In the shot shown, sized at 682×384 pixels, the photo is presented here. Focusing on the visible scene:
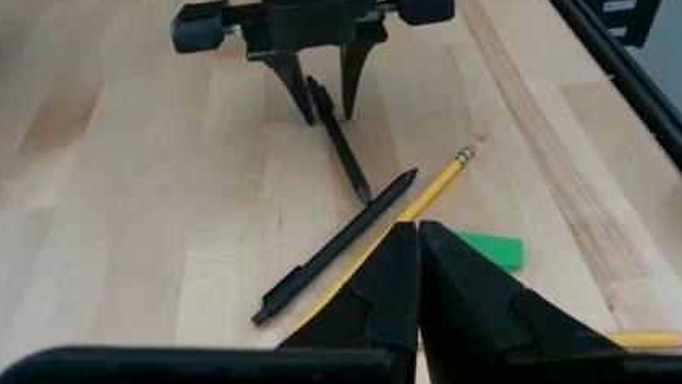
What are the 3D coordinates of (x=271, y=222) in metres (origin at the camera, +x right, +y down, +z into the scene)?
(-0.044, 0.019, 0.343)

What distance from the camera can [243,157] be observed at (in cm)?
38.5

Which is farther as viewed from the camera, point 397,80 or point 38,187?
point 397,80

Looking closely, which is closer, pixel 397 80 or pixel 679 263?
pixel 679 263

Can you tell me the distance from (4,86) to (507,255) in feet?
1.48

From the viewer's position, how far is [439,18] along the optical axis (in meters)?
0.34

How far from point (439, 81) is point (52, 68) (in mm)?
352

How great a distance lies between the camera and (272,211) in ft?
1.15

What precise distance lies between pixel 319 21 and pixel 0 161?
27.9cm

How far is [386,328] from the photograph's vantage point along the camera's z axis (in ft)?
0.21

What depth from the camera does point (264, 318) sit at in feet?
0.96

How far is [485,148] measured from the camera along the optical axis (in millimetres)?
373

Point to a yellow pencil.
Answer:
[407, 214]

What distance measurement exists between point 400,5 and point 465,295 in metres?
0.30

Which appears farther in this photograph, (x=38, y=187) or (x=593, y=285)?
(x=38, y=187)

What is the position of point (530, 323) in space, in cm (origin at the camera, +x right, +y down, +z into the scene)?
(2.3, 1.6, 6.5)

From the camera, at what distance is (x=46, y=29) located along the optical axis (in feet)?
1.76

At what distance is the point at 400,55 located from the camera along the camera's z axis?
0.46m
